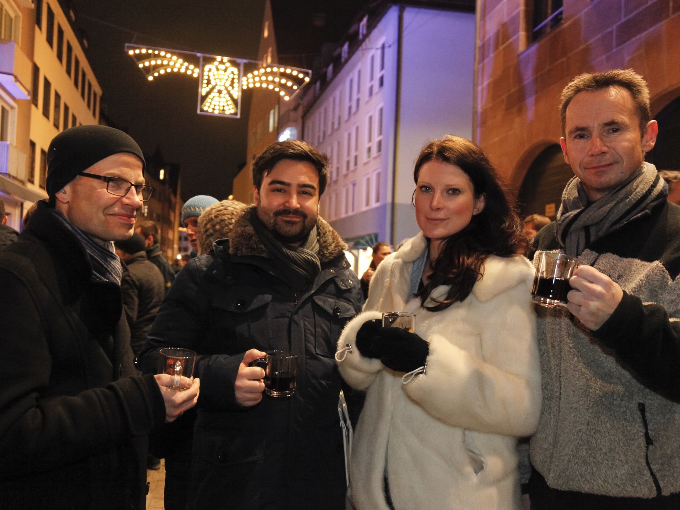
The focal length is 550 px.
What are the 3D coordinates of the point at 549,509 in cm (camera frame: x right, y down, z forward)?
(82, 100, 213)

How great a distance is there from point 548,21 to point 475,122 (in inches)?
93.9

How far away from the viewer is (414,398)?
6.96ft

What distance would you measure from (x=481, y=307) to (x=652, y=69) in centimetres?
579

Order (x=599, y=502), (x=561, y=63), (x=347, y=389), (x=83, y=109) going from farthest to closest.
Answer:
(x=83, y=109) → (x=561, y=63) → (x=347, y=389) → (x=599, y=502)

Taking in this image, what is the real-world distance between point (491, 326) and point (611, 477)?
669mm

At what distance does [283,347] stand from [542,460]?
1.20m

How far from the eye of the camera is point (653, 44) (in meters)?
6.47

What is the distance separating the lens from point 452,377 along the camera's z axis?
2073 millimetres

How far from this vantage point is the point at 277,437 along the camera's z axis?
246 cm

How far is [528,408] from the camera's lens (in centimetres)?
205

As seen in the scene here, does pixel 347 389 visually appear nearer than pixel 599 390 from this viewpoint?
No

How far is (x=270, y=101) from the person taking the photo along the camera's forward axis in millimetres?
36313

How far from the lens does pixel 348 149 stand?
25.2 metres

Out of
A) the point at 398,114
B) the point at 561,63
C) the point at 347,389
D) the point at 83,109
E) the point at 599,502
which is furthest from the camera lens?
the point at 83,109

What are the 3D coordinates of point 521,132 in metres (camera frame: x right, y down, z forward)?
(3.08, -2.07, 9.20)

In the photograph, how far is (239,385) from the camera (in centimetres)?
225

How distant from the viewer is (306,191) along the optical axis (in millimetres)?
2823

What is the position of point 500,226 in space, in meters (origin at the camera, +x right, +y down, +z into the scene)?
(0.74, -0.13, 2.52)

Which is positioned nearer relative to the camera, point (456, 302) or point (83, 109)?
point (456, 302)

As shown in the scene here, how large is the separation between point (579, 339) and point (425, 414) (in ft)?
2.23

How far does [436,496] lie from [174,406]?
3.42ft

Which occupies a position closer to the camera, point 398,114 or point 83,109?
point 398,114
